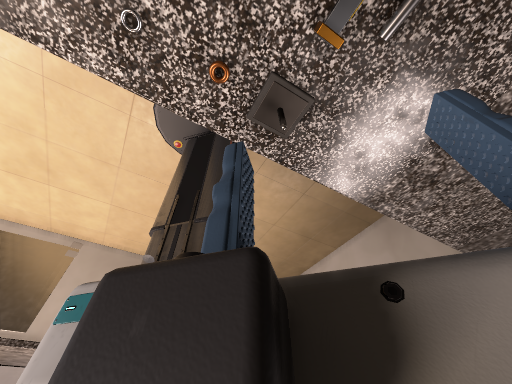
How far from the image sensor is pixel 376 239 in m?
2.036

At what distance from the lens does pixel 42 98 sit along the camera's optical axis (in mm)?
1330

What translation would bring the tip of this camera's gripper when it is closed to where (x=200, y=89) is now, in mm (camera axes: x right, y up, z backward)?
(-102, 173, -298)

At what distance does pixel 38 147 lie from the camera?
1.550 m

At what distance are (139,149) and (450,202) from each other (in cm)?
167.1

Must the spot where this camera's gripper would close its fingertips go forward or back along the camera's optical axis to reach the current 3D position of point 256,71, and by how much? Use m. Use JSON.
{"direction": "forward", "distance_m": 0.278}

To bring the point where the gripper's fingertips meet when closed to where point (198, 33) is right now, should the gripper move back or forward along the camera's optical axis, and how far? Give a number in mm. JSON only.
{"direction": "forward", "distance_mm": 238}

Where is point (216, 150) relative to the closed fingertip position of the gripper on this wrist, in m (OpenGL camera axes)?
(-0.181, 0.172, -0.927)

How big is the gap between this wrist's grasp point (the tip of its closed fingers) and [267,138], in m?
0.383

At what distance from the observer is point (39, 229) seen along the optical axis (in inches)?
83.80

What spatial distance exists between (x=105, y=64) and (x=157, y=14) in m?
0.132

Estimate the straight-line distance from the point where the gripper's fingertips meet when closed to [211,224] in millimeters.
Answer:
61

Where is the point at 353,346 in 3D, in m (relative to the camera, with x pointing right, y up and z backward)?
(0.018, -0.028, -0.041)

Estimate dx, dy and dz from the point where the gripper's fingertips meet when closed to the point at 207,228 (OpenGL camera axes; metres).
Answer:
(-0.015, -0.035, 0.049)

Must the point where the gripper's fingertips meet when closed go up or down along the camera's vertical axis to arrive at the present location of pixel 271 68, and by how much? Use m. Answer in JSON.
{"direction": "up", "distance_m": 0.201}

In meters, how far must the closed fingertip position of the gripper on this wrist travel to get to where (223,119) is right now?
0.368

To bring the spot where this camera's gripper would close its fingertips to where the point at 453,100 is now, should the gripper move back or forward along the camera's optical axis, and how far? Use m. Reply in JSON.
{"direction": "back", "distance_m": 0.032}

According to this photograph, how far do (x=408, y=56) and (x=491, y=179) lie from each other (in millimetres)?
425

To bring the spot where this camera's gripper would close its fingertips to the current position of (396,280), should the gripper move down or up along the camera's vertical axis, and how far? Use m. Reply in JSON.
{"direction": "down", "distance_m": 0.040}

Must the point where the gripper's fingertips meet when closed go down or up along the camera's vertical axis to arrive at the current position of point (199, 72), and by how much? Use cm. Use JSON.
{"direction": "up", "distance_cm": 19.5}
